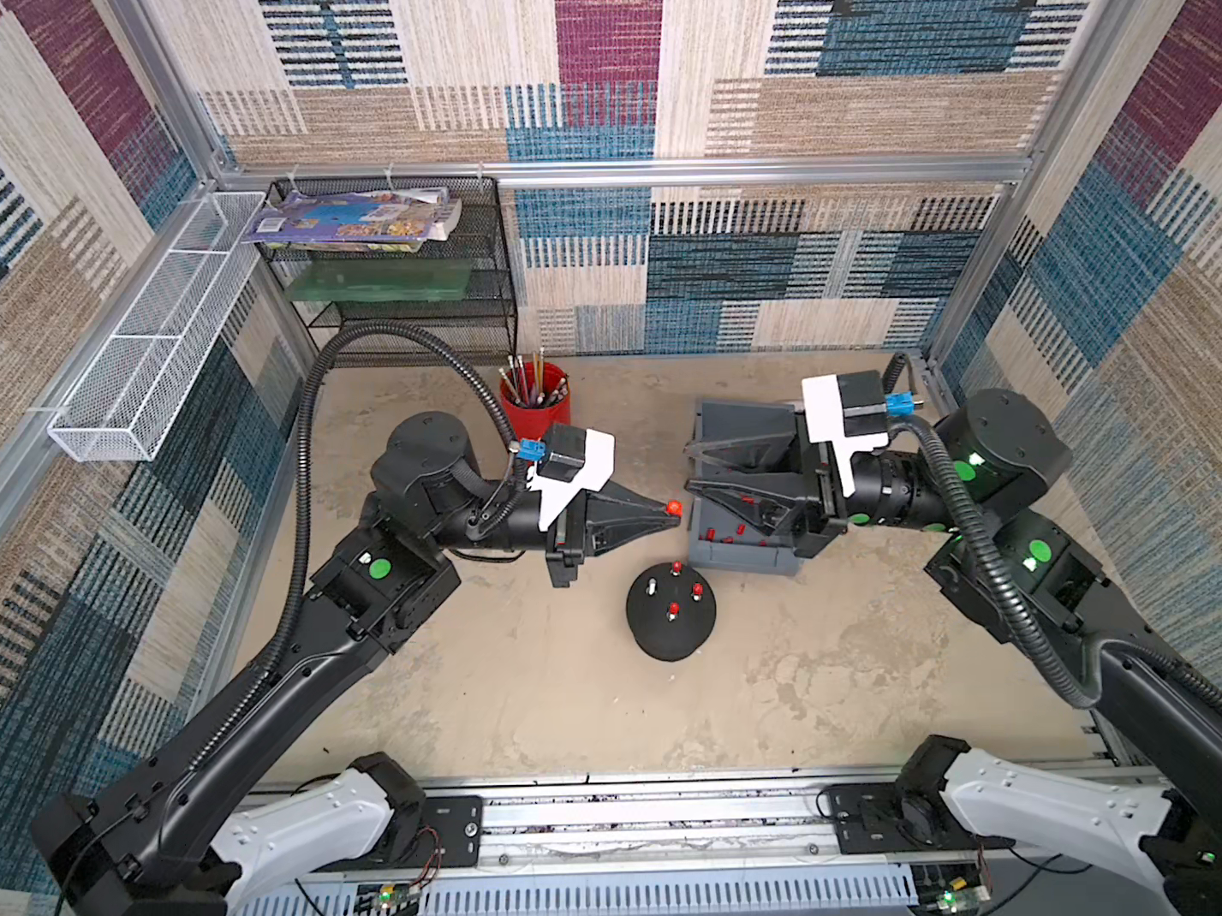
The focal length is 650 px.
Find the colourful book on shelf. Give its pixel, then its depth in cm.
(390, 219), 83.6 cm
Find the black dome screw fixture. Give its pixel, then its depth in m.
(672, 607), 0.784 m
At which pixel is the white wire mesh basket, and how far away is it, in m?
(121, 405), 0.713 m
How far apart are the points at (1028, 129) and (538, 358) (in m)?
0.79
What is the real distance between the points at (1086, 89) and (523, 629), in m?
1.05
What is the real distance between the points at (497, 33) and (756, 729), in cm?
93.5
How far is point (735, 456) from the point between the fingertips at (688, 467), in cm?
4.7
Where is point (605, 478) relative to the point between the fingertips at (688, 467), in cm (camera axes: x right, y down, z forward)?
-6.1, 0.5, -3.0
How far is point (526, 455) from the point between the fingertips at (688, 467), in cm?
12.0
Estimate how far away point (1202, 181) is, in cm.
70.9
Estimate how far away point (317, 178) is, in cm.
93.8
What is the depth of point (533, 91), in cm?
87.7
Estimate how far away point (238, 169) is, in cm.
93.7
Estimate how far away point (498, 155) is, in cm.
95.4
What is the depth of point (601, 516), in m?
0.49
